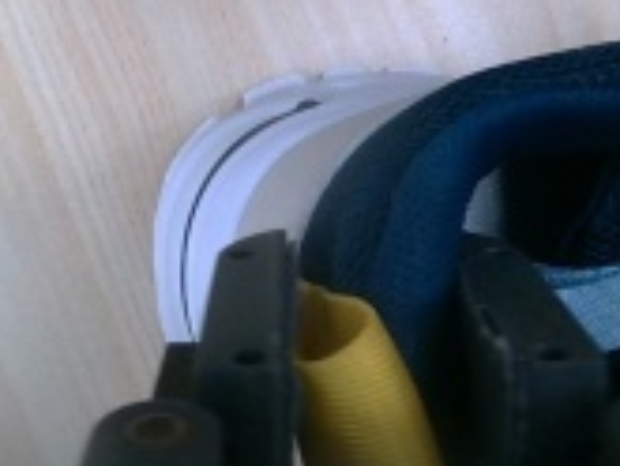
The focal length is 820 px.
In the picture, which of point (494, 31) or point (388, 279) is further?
point (494, 31)

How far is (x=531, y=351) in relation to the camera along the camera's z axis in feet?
0.258

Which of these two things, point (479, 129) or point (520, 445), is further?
point (479, 129)

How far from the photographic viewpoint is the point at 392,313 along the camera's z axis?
95 millimetres

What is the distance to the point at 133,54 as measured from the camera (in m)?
0.182

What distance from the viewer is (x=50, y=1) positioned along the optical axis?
0.180 m

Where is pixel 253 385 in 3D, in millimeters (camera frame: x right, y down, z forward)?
(-5, 14, 75)

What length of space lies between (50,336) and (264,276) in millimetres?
109

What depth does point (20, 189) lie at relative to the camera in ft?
0.600

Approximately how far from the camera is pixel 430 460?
90 mm

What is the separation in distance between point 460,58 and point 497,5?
1.4cm

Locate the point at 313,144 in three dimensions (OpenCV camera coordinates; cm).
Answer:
(0.1, -1.9, 17.8)

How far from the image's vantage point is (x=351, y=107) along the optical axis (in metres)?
0.181

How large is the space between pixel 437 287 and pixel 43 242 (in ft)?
0.378

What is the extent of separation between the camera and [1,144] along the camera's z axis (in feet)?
0.596

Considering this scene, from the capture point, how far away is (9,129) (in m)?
0.181

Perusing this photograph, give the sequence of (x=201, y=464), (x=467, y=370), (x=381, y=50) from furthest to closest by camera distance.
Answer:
(x=381, y=50) → (x=467, y=370) → (x=201, y=464)

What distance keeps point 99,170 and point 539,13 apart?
10.6cm

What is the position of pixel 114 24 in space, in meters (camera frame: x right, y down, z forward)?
(-0.043, -0.046, 0.181)

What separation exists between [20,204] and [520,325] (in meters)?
0.133

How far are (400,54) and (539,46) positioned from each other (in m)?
0.032

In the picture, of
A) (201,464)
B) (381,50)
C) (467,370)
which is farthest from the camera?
(381,50)

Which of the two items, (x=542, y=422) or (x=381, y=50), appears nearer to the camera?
(x=542, y=422)
